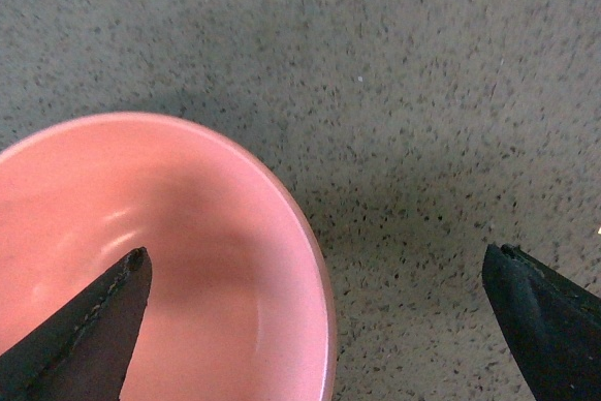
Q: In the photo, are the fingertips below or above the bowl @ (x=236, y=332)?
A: The fingertips appear above the bowl @ (x=236, y=332) in the photo.
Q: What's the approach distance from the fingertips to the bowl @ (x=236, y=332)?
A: Looking down the gripper's axis, the fingertips are behind the bowl by 3.3cm.
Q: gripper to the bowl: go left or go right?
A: In this image, the bowl sits on the gripper's left.
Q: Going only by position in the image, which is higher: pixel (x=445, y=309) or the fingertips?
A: The fingertips are higher in the image.
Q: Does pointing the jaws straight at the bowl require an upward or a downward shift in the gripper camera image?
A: Per the wrist feed, pointing the jaws at the bowl needs a move down.
